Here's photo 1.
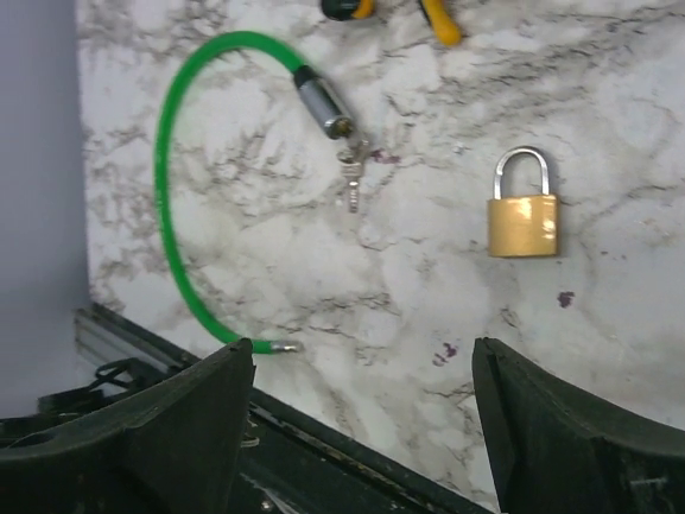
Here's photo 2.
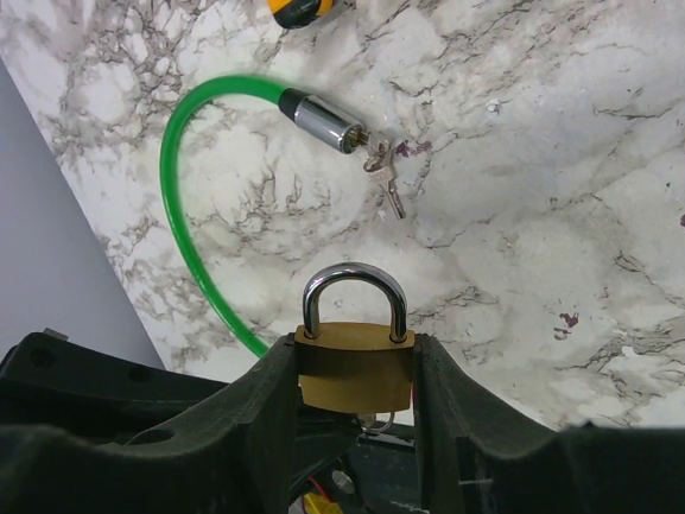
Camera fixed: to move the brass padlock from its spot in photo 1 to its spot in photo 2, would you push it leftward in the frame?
yes
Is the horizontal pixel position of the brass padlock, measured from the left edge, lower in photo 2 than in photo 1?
yes
